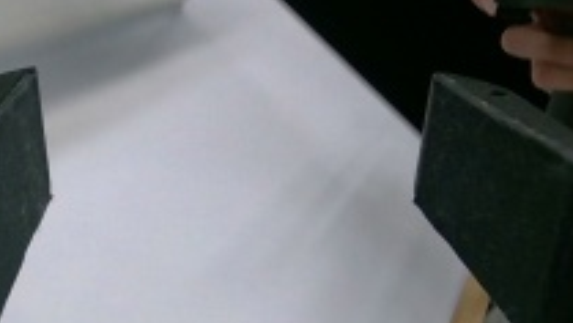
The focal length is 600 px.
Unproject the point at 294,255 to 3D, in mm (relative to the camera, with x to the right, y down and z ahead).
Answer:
(3, 55, 357)

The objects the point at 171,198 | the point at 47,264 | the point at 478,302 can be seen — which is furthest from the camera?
the point at 478,302

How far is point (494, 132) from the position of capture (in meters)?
0.10

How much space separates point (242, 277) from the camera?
1.046 ft

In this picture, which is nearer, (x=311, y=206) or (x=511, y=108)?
(x=511, y=108)

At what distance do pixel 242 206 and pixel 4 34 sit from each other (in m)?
0.17

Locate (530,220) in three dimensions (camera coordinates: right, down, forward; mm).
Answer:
(33, 8, 88)

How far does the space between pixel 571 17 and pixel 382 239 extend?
18.2cm

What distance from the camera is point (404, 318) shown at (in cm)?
38.4

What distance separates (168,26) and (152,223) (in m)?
0.18

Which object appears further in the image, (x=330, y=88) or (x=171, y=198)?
(x=330, y=88)

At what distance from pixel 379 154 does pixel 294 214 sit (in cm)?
14.5

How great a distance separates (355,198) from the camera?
1.426 ft

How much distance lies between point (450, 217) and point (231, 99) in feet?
1.05

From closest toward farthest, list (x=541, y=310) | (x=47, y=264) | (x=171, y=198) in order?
(x=541, y=310)
(x=47, y=264)
(x=171, y=198)

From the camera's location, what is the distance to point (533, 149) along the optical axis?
3.45 inches

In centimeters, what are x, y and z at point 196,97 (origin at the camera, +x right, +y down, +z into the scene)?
(-6.1, -4.3, 39.2)

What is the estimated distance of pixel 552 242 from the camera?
0.08 meters

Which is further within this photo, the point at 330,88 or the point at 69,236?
the point at 330,88

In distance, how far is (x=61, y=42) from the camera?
34.3cm

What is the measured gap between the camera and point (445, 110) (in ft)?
0.35

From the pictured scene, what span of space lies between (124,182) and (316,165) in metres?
0.16

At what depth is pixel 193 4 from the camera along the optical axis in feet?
1.54
